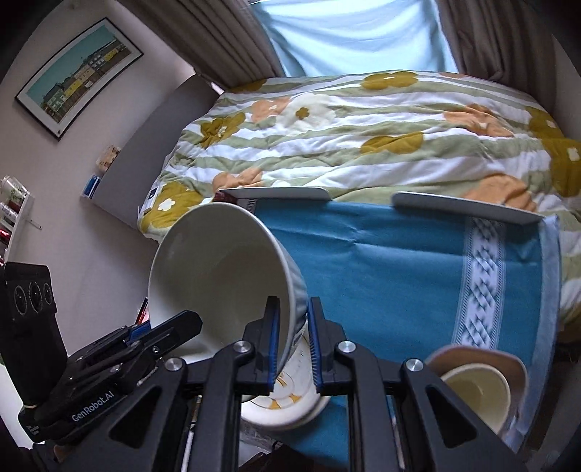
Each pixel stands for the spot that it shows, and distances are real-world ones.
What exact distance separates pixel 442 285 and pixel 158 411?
306 millimetres

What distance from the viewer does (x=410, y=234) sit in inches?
11.18

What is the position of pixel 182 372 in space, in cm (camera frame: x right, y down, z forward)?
(-3.8, 4.3, 6.1)

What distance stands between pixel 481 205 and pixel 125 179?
1313mm

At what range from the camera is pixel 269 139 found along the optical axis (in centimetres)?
87.6

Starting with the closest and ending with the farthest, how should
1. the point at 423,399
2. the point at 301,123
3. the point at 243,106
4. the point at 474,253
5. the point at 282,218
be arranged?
the point at 423,399 < the point at 474,253 < the point at 282,218 < the point at 301,123 < the point at 243,106

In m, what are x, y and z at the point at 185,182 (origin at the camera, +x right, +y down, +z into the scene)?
(-0.481, -0.295, 0.901)

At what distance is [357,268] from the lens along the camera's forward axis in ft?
1.00

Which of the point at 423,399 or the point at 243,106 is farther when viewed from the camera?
the point at 243,106

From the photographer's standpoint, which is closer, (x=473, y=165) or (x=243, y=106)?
(x=473, y=165)

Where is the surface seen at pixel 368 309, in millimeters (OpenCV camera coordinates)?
(100, 81, 273)

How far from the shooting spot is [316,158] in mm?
727

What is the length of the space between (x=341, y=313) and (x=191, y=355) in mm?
208

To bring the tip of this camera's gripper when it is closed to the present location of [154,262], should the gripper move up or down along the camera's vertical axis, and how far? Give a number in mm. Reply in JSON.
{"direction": "up", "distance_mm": 26}

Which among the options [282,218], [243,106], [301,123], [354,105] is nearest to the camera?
[282,218]

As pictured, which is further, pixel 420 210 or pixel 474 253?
pixel 420 210

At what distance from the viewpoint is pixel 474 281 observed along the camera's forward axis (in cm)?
21.7

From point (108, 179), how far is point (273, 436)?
121.2 cm

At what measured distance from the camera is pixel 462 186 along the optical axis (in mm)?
439

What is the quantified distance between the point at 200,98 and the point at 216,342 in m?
1.54

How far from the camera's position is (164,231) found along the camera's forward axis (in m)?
0.72

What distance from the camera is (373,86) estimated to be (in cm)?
71.5

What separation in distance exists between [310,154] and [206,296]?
27.68 inches

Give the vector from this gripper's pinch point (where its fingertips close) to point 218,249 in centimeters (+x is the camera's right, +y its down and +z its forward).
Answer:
(-5.2, -3.5, 1.9)

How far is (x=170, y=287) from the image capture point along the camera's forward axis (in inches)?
5.50

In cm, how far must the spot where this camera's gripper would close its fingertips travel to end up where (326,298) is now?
18.6

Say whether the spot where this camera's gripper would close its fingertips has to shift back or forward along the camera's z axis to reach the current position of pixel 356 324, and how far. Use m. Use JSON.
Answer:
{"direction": "forward", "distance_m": 0.141}
